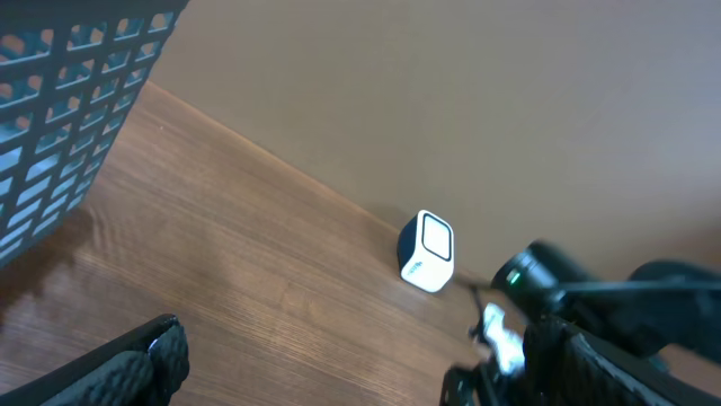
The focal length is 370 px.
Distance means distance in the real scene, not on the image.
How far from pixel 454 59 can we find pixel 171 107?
1.521ft

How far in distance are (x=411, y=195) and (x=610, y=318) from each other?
0.464 m

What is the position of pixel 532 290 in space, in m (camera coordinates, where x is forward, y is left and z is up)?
(0.317, -0.148, -0.075)

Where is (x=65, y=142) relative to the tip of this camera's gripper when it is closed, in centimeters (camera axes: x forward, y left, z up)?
(13.1, 18.4, 7.2)

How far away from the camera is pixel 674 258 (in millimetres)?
793

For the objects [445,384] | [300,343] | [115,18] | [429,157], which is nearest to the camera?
[115,18]

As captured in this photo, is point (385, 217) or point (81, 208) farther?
point (385, 217)

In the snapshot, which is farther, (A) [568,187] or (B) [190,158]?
(A) [568,187]

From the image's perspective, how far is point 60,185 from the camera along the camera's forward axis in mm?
260

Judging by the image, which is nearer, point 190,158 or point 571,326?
point 571,326

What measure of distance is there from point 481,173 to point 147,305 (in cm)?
57.4

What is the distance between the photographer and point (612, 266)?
0.810 metres

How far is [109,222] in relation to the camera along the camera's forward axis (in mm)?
378

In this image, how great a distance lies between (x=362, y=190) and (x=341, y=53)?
0.253 meters

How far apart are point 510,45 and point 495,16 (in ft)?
0.171

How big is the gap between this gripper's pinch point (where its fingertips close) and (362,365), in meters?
0.383

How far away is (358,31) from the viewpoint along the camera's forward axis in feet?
1.848

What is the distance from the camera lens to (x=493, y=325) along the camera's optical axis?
1.318ft

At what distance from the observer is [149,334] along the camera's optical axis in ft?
0.264

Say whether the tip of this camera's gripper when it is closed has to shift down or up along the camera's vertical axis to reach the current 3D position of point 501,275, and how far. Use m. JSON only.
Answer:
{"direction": "down", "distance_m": 0.033}

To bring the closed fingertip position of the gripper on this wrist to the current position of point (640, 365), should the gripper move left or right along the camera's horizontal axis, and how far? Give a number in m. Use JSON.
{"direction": "right", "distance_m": 0.051}

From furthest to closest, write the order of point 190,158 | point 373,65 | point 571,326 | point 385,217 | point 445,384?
point 385,217, point 373,65, point 190,158, point 445,384, point 571,326

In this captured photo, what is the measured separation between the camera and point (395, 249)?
0.692 meters

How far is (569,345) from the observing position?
8.0cm

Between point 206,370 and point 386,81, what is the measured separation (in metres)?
0.483

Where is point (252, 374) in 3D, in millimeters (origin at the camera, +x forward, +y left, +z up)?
(353, 106, -165)

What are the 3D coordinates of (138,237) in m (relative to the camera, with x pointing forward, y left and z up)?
(0.387, 0.239, -0.035)
